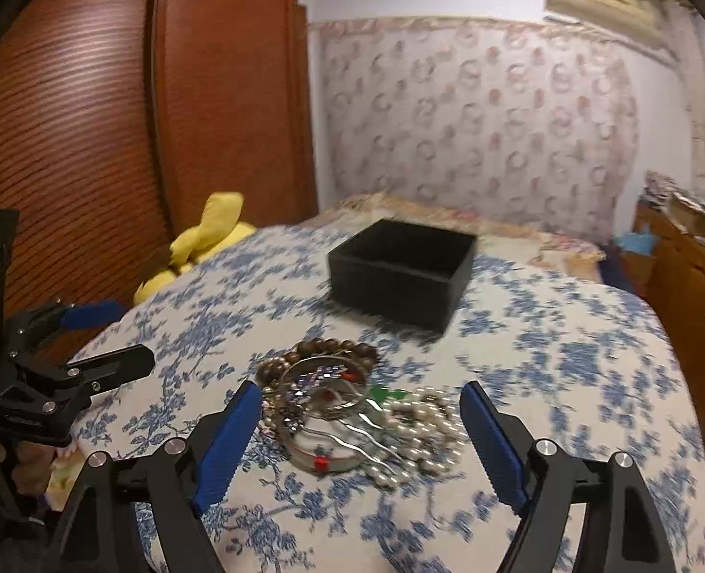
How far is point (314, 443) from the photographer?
180 mm

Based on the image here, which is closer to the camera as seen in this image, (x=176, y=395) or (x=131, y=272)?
(x=176, y=395)

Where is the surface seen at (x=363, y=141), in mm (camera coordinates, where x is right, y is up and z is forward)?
(76, 1104, 2084)

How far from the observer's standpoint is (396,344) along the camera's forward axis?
26.2 centimetres

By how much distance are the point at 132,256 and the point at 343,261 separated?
31.44 inches

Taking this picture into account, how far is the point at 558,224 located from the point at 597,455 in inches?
82.32

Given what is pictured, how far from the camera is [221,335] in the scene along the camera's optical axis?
286 mm

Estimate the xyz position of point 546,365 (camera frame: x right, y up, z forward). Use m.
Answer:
(0.172, -0.068, 0.219)

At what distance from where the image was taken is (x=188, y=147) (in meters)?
0.789

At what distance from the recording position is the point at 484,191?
1875mm

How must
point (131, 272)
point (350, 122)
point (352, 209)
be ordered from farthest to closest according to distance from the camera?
point (350, 122) > point (352, 209) > point (131, 272)

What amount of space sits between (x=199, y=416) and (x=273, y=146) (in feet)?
3.991

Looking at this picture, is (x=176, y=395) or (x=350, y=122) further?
(x=350, y=122)

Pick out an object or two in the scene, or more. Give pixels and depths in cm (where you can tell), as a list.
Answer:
- jewelry (353,408): 18.1 cm
- bed (581,369): 20.7 cm
- black box (401,282): 26.3 cm
- metal bangle (324,462)

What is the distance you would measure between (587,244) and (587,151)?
870 millimetres

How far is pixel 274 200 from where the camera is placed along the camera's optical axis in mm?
1255

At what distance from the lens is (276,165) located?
1206 mm

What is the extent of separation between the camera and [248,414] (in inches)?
3.76
